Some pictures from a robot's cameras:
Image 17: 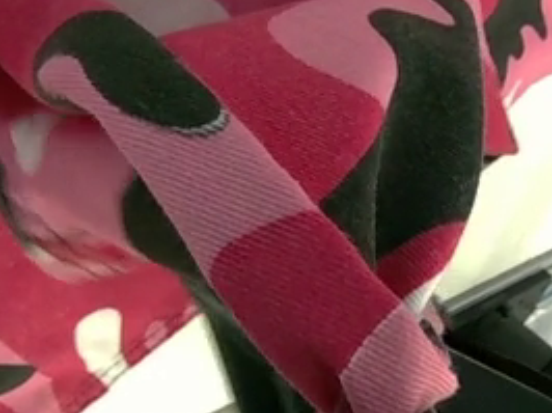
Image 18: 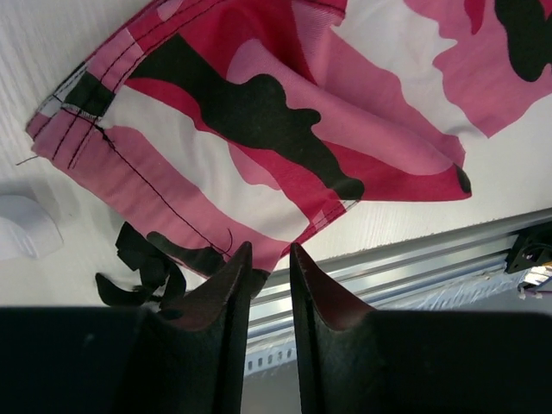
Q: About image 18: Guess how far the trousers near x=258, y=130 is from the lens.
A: 18.3 centimetres
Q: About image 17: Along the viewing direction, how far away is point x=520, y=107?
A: 42.5 centimetres
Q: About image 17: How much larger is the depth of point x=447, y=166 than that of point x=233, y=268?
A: 2.7 centimetres
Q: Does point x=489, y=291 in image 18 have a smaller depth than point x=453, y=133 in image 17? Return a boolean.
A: false
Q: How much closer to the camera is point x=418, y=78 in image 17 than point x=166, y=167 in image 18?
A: 6.1 centimetres
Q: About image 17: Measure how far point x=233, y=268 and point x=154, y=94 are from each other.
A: 2.7 centimetres
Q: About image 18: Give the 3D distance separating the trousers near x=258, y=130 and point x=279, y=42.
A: 4.4 centimetres
